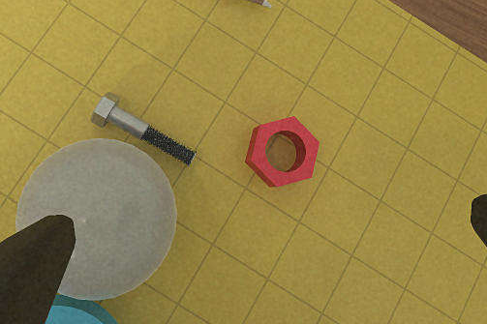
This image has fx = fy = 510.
Q1. What's the along-axis gap between the gripper tips and the bolt, in centimeters?
A1. 8.5 cm.

Q2. Give me the range from the camera to the nut. (in centimeters)
A2. 21.3 cm.

Q3. Quick check: fingertips to the ball, along the approach axis, how far, in centimeters?
A3. 3.1 cm.

Q4. Which is closer to the hand's fingertips, the spot at 483,314 or the spot at 255,203?
A4. The spot at 255,203.

Q5. Gripper needs to go left or right to reach the nut?
A5. Right.

Q6. Lateral offset direction of the bolt relative to the TCP: left or right?
A6. Left.

